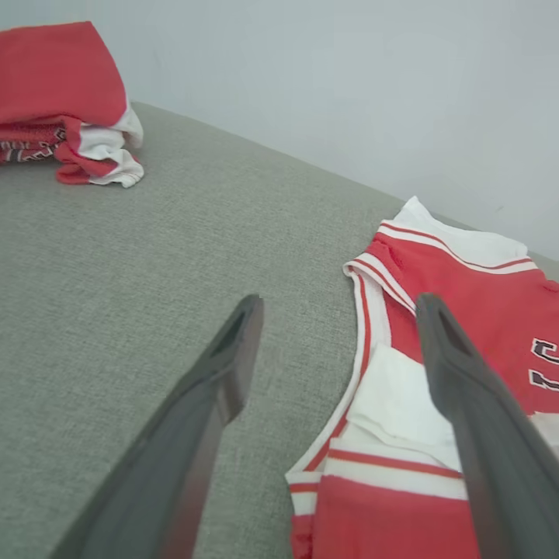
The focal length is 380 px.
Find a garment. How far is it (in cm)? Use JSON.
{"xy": [21, 102], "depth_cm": 22.5}
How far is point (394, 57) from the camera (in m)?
0.523
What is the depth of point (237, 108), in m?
0.572
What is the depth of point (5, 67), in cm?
22.7
